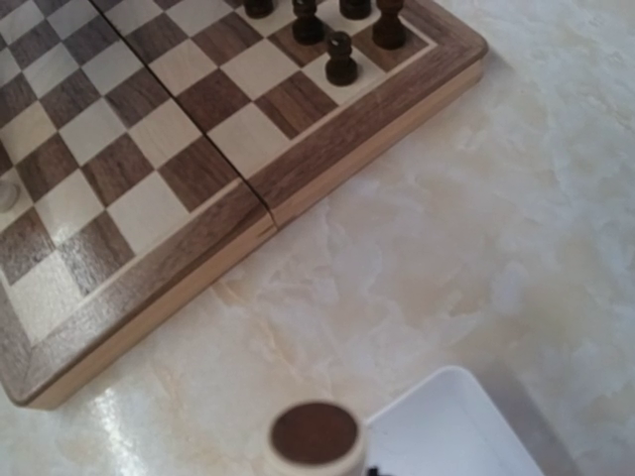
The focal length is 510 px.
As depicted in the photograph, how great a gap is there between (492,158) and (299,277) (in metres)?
0.11

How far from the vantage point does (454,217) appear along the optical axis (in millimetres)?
236

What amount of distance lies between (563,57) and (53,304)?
0.984ft

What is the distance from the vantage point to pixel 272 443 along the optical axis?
0.243 ft

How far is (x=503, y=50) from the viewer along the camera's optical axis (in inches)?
10.70

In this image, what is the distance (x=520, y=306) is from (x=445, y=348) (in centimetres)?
4.0

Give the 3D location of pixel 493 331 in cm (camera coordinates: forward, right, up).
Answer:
(21.5, 8.0, -4.1)

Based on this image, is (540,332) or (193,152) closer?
(540,332)

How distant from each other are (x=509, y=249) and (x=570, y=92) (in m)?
0.10

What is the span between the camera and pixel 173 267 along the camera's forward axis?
21.2 centimetres

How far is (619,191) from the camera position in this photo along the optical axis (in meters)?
0.23

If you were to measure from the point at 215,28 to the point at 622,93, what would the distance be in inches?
9.10

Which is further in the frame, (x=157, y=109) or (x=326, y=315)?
(x=157, y=109)

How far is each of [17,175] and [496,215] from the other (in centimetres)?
24.3

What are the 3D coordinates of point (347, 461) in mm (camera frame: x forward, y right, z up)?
(72, 5, -33)

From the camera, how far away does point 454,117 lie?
25.7cm

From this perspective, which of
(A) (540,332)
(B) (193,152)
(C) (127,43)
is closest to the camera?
(A) (540,332)

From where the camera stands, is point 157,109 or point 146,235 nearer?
point 146,235

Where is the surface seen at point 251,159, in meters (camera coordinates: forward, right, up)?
(0.228, -0.028, 0.036)

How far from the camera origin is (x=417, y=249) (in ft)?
0.76

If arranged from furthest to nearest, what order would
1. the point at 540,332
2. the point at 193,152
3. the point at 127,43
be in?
1. the point at 127,43
2. the point at 193,152
3. the point at 540,332

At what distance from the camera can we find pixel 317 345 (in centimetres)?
22.0

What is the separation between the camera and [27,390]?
0.651 ft
